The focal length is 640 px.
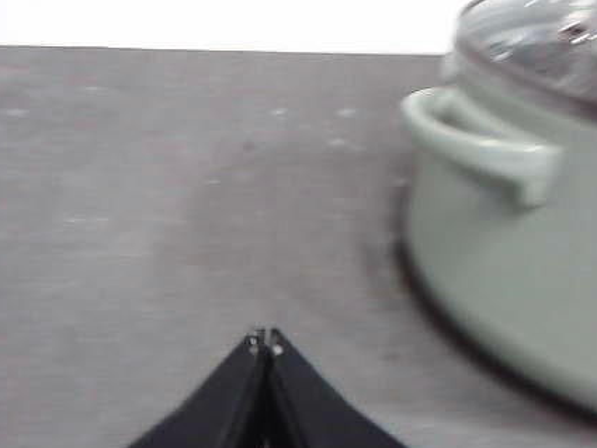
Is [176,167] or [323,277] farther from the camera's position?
[176,167]

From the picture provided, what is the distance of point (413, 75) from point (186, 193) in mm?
359

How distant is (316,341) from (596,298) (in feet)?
0.426

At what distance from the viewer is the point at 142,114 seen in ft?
1.877

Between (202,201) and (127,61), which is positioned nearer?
(202,201)

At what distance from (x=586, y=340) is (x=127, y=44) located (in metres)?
0.632

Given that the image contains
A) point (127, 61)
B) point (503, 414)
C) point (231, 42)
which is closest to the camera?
point (503, 414)

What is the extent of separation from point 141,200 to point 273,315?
151 millimetres

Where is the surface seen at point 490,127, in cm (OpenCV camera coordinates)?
(7.8, -4.0, 26.5)

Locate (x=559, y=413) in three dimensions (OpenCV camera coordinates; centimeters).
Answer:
(11.6, 8.4, 29.2)

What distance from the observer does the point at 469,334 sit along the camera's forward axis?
0.315 meters

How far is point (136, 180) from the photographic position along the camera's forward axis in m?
0.460

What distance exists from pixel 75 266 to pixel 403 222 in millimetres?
213

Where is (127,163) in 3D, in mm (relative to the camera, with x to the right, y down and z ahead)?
(-132, -47, 485)

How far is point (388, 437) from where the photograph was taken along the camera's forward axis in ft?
0.285

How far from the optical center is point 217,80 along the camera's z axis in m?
0.666

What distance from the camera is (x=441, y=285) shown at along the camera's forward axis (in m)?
0.318

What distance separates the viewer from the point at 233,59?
72.7cm

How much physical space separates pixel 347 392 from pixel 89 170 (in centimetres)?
27.6

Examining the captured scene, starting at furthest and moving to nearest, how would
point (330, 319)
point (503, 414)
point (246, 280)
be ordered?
point (246, 280) > point (330, 319) > point (503, 414)

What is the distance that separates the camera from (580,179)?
0.787ft

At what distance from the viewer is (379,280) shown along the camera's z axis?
37.2cm

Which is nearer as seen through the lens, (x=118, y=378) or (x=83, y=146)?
(x=118, y=378)
